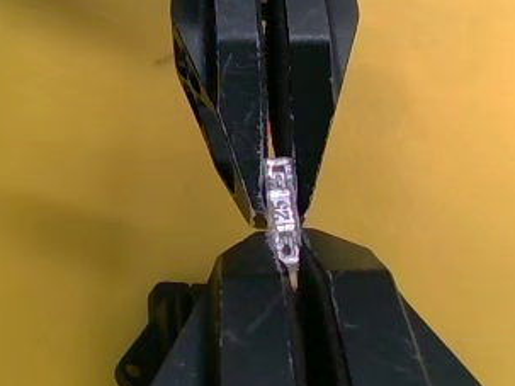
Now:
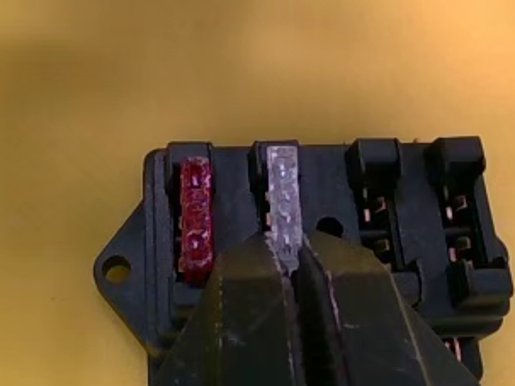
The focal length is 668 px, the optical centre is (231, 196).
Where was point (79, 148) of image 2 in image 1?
[101, 278]
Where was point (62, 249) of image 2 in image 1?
[90, 353]
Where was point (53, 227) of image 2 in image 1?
[83, 336]
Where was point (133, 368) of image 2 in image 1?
out of view
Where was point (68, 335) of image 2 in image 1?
out of view
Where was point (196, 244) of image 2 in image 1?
hidden
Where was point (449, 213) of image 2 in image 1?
hidden
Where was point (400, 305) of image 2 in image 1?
on the gripper
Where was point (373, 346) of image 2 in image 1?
on the gripper
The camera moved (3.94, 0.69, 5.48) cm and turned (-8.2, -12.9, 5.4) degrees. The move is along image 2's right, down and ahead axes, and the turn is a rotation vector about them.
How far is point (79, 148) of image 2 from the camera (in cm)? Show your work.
Same point in image 1: (101, 278)
Lens distortion: small
Without the rotation = (101, 278) rotated by (8.2, 12.9, -5.4) degrees = (257, 186)
Disparity in x = 257 - 79 = 178 px
Pixels from centre = 257 - 231 = 26 px
Depth = (focal length × move right - pixels from centre × move ahead) / disparity = (668 × 3.94 - 26 × 5.48) / 178 = (2631.92 - 142.48) / 178 = 2489.44 / 178 = 14.0 cm
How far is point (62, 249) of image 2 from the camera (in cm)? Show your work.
Same point in image 1: (90, 353)
Lens distortion: small
Without the rotation = (90, 353) rotated by (8.2, 12.9, -5.4) degrees = (254, 258)
Disparity in x = 254 - 62 = 192 px
Pixels from centre = 254 - 231 = 23 px
Depth = (focal length × move right - pixels from centre × move ahead) / disparity = (668 × 3.94 - 23 × 5.48) / 192 = (2631.92 - 126.04) / 192 = 2505.88 / 192 = 13.1 cm
